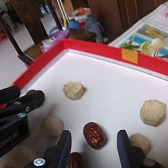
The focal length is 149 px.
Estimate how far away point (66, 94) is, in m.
0.188
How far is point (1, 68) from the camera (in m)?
1.988
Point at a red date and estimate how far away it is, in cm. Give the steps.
Location: (94, 135)
Edge pixels: (87, 123), (101, 147)
Size in the image = sqrt((101 - 87)**2 + (147 - 123)**2) = 28 px
Physical size ~ 2.7 cm
Depth = focal length * physical size / size in the image = 149 * 2.7 / 28 = 14.4 cm
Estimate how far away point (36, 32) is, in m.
0.922
